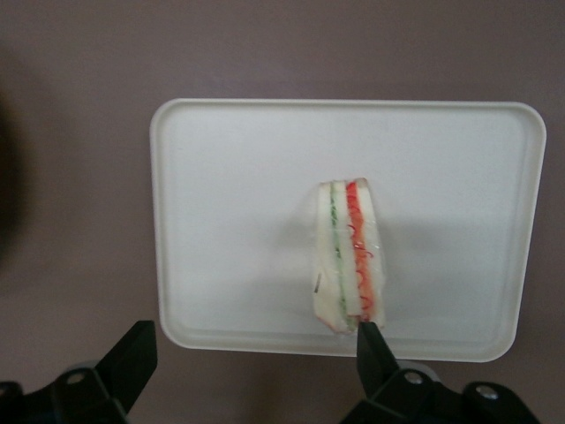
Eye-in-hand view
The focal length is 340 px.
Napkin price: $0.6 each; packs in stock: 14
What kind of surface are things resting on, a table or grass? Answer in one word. Table
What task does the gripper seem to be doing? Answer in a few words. Handling food on a tray
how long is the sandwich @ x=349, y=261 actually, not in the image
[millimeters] About 145 mm, I think.
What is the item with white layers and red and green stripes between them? It is a sandwich with red and green fillings.
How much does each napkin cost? Each napkin costs $0.6.
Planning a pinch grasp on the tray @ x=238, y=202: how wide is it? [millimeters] It measures about 270 mm.
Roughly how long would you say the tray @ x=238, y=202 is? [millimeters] I'd say 385 mm.
